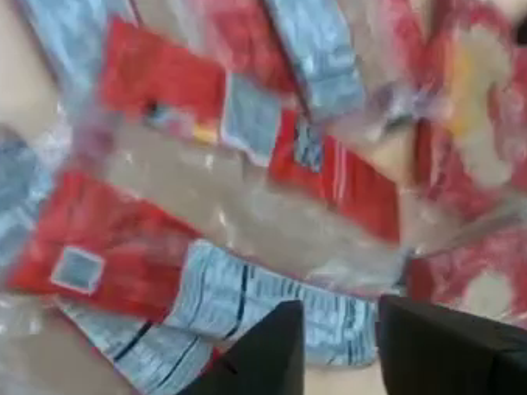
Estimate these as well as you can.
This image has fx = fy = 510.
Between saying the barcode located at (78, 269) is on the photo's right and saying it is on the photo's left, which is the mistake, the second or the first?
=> The first.
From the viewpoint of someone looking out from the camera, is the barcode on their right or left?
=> Left.
